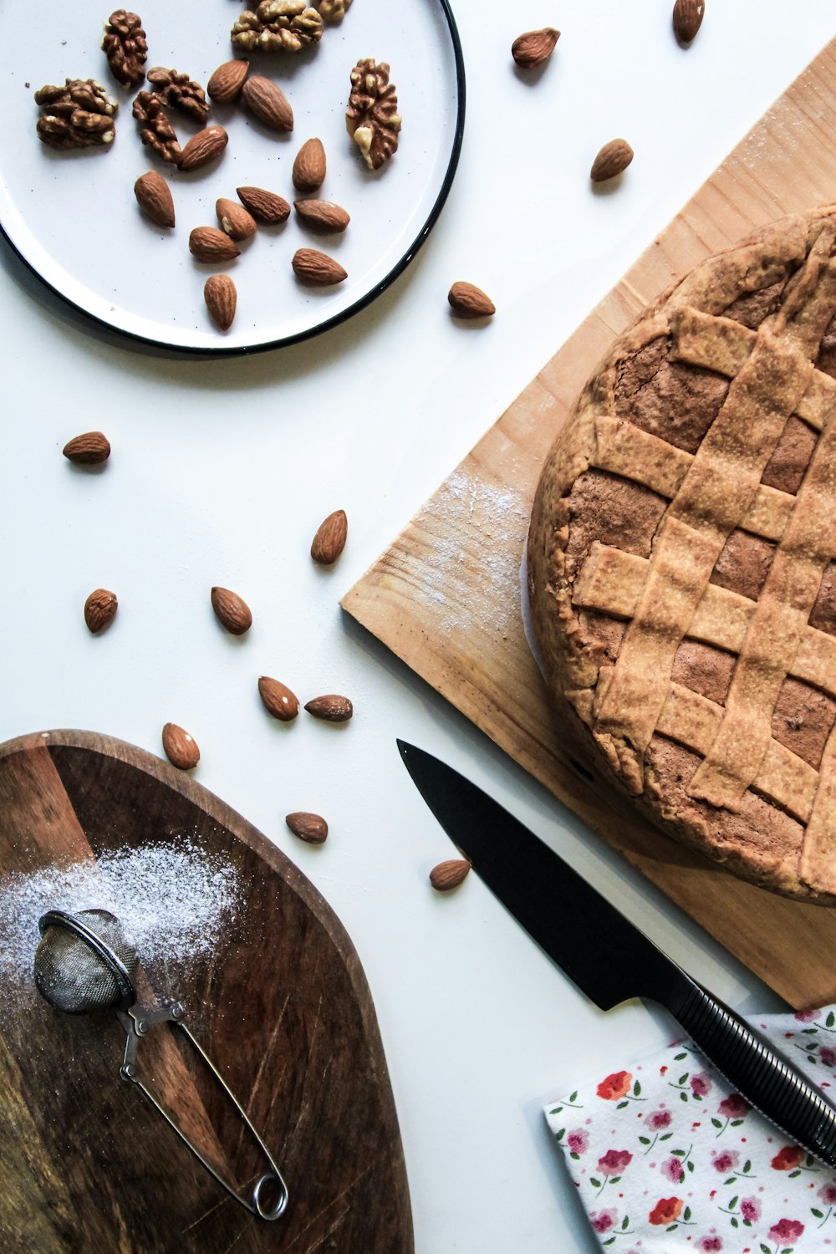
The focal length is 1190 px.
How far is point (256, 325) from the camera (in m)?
0.44
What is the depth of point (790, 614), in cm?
39.5
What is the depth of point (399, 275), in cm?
44.3
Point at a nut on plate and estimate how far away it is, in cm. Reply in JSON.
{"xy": [373, 112], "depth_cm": 43.0}
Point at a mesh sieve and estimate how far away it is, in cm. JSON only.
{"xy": [84, 962], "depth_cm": 41.7}
